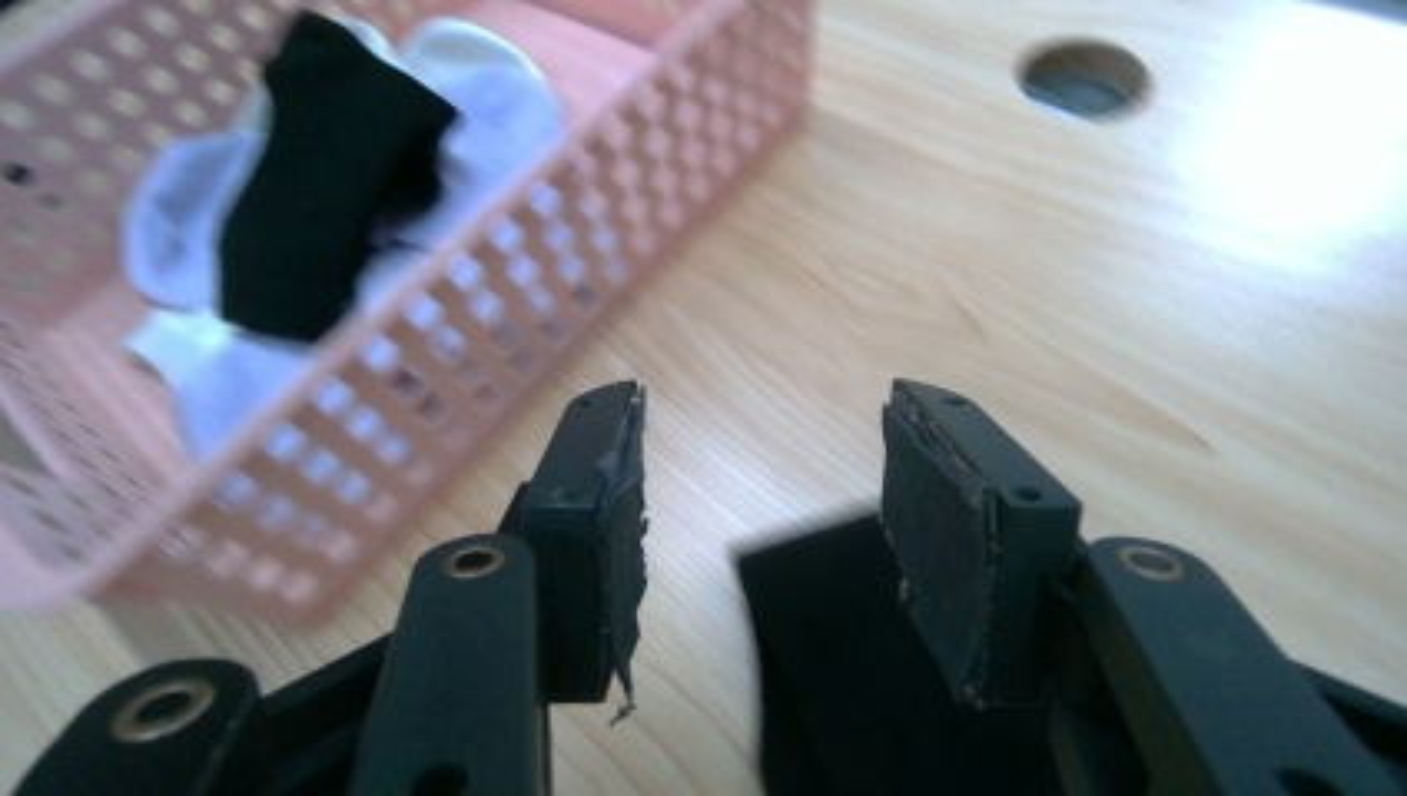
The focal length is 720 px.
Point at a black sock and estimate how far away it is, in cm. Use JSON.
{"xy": [343, 174], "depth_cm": 25.7}
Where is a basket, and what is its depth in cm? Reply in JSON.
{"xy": [240, 532], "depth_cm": 17.4}
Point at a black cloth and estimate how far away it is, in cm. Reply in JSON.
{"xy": [871, 734], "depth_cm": 18.5}
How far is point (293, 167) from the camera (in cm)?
26.7
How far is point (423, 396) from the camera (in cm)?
20.0
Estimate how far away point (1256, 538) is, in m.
0.196
